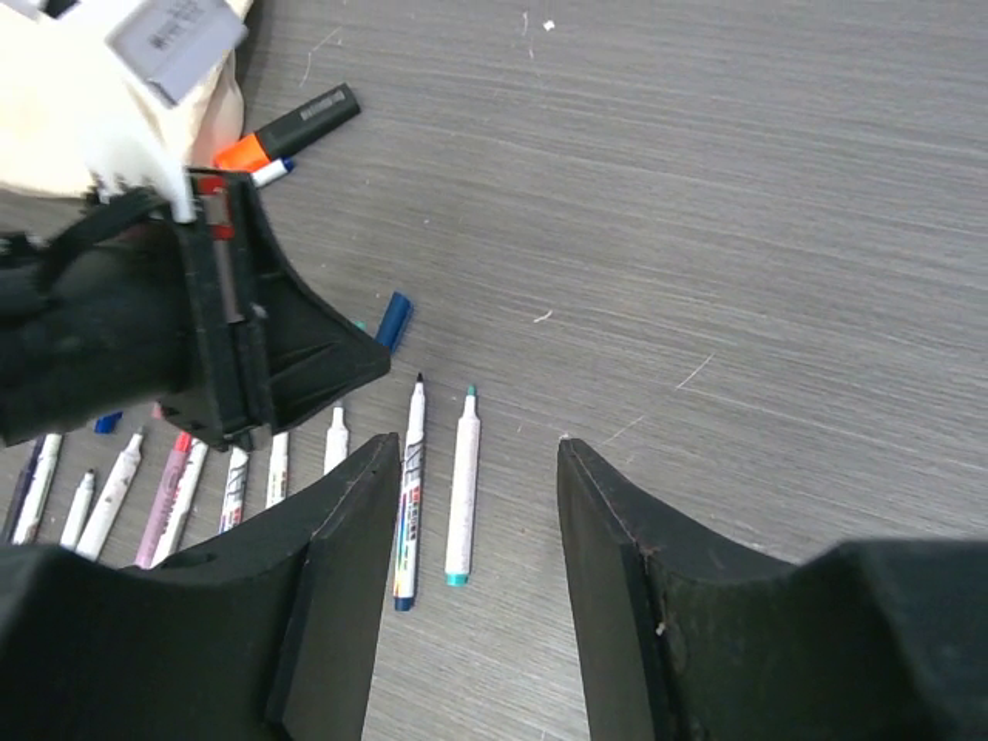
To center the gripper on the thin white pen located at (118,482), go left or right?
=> Left.
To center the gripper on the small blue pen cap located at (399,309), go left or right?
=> Left.
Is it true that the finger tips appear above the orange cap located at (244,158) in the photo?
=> No.
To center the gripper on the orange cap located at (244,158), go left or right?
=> Left.
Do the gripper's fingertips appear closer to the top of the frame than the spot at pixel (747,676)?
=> Yes.
